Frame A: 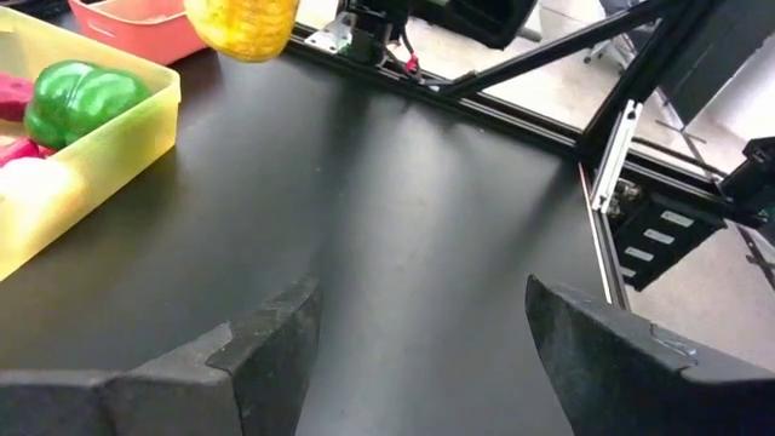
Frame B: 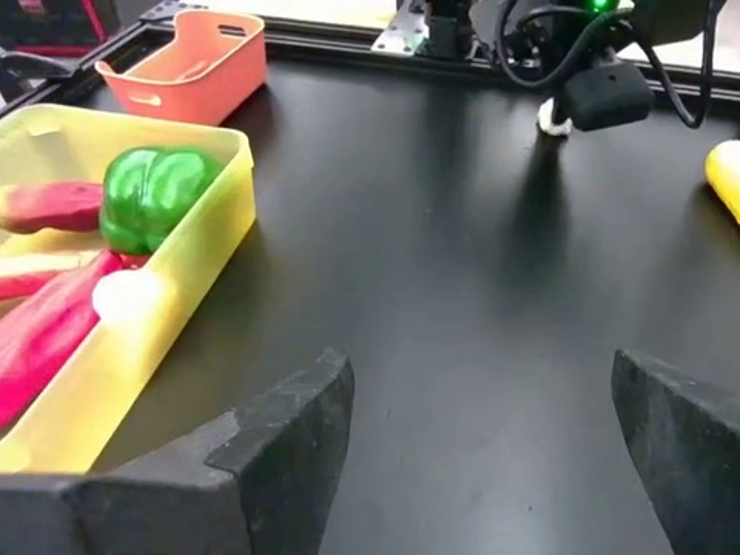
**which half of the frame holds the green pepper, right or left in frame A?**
left

